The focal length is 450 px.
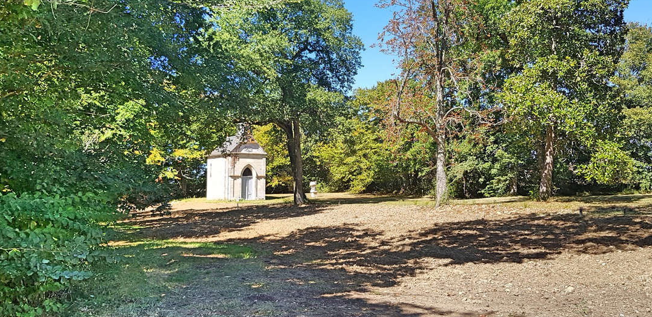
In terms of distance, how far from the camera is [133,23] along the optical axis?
18.3 feet

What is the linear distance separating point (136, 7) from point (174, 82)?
2728 mm

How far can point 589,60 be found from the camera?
1523cm

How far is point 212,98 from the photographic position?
11.3 meters

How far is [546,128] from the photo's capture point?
1696 cm

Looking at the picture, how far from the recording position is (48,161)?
4.34 meters

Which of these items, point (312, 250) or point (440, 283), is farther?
point (312, 250)

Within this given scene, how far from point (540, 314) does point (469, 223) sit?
7.50 metres

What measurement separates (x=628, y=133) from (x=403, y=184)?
53.0 feet

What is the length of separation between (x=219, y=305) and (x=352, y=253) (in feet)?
15.5

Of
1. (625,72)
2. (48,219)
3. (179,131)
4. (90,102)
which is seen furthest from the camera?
(625,72)

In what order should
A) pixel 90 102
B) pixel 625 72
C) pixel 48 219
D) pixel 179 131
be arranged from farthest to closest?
pixel 625 72, pixel 179 131, pixel 90 102, pixel 48 219

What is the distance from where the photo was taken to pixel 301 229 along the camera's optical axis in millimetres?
13692

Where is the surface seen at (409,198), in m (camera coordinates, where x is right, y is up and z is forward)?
(5.05, -2.41, 27.31)

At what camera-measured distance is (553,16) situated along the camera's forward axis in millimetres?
15804

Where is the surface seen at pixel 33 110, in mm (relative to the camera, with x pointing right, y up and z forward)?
(-2861, 473, 4401)

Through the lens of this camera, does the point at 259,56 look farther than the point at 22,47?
Yes

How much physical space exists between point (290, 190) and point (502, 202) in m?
27.4

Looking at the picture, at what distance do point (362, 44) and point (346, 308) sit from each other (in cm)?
1892

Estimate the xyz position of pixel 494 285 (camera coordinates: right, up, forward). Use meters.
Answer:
(2.42, -1.82, 6.55)

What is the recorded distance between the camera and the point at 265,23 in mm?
17993

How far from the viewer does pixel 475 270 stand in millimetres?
7542

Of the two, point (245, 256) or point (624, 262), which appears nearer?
point (624, 262)
